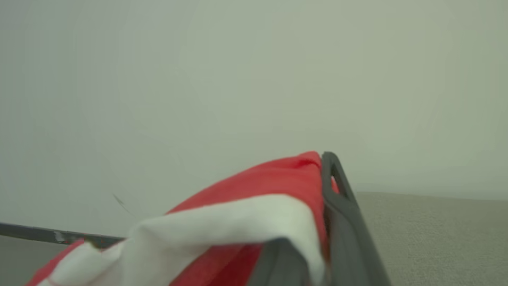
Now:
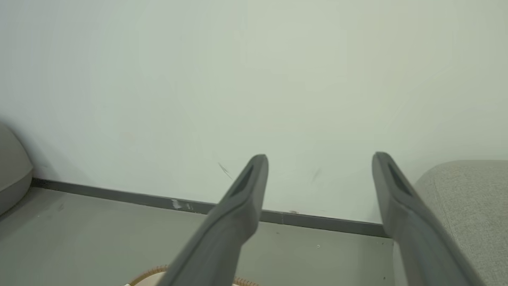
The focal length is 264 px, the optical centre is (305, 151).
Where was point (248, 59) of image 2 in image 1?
[146, 87]
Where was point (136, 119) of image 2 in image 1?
[14, 139]
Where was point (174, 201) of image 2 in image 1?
[57, 234]
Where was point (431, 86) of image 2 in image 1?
[318, 125]
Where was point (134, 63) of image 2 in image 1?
[15, 78]
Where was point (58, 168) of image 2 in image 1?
out of view
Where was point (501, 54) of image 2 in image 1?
[372, 103]
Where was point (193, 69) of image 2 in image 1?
[83, 91]
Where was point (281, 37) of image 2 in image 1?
[180, 69]
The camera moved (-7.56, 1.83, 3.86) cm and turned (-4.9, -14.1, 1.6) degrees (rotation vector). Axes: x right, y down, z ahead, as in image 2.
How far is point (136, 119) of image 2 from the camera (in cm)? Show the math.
Match in image 1: (14, 139)
Lens distortion: too large to triangulate
Estimated depth ≈ 71.0 cm
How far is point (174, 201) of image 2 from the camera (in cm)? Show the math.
Match in image 1: (57, 234)
Lens distortion: too large to triangulate
Estimated depth ≈ 84.4 cm
